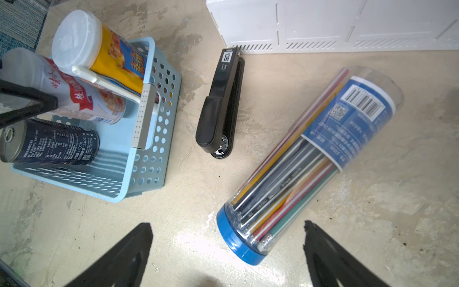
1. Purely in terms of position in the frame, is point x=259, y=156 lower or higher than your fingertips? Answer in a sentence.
In the frame, point x=259, y=156 appears higher than the fingertips.
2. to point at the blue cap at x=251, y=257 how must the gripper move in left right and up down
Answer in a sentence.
For a straight-on approach to the blue cap, shift the end effector 23 millimeters to the right and 77 millimeters down.
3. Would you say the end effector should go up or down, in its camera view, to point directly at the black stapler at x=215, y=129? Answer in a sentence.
To aim directly at the black stapler at x=215, y=129, the end effector must shift, in its own camera frame, up.
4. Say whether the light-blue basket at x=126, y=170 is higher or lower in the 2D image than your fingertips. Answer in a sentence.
The light-blue basket at x=126, y=170 is higher in the 2D image.
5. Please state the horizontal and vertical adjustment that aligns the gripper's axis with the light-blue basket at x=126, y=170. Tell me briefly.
It's 125 millimeters to the left and 31 millimeters down.
